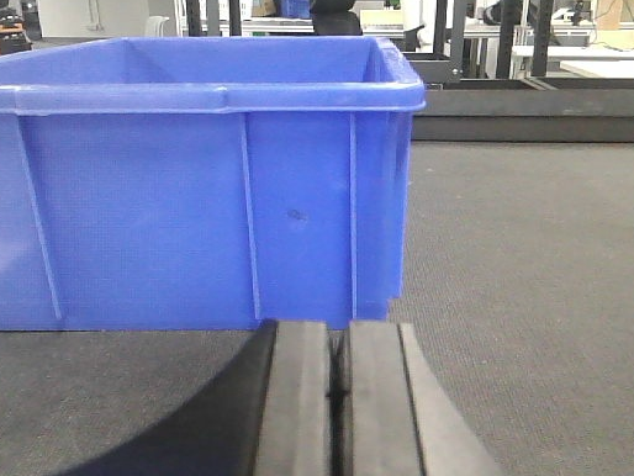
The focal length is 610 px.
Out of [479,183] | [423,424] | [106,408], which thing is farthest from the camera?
[479,183]

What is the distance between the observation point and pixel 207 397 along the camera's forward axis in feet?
0.291

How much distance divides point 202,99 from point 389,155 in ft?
0.393

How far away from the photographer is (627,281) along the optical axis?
1.654ft

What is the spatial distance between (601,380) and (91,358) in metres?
0.318

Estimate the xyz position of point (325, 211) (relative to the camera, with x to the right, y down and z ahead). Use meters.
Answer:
(0.005, -0.017, 0.397)

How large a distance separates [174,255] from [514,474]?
245 millimetres

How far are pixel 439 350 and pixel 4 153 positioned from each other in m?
0.296

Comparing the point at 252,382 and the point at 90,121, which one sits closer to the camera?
the point at 252,382

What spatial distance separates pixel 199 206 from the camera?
38.8 cm

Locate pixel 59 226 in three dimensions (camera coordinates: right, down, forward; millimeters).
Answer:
(-163, -7, 390)

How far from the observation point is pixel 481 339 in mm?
414

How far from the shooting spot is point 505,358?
394mm

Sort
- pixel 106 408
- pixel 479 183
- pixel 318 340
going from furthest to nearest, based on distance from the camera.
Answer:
pixel 479 183
pixel 106 408
pixel 318 340

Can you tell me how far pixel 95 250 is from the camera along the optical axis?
1.316 ft

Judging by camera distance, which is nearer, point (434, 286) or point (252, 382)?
point (252, 382)

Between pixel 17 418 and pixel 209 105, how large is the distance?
8.00 inches

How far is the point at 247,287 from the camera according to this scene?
41.7cm

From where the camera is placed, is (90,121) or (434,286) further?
(434,286)

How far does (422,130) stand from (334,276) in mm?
610

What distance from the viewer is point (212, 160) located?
38.3 centimetres

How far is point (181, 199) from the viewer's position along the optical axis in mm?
385

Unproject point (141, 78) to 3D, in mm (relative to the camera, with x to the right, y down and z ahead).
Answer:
(-223, -203, 778)
